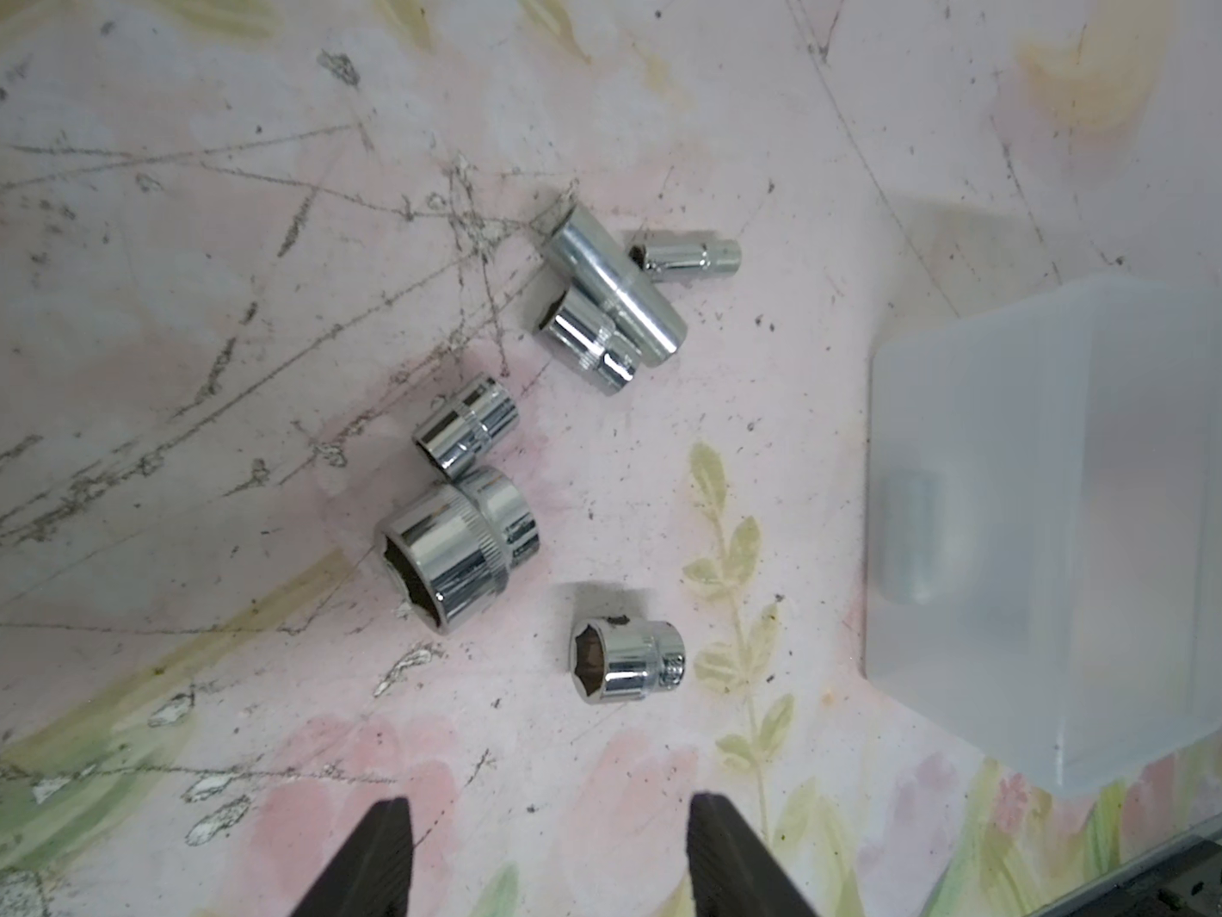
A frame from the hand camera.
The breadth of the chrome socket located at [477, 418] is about 1.6 cm.
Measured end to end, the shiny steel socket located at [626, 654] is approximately 3.4 cm.
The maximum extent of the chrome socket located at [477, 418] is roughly 2.6 cm.
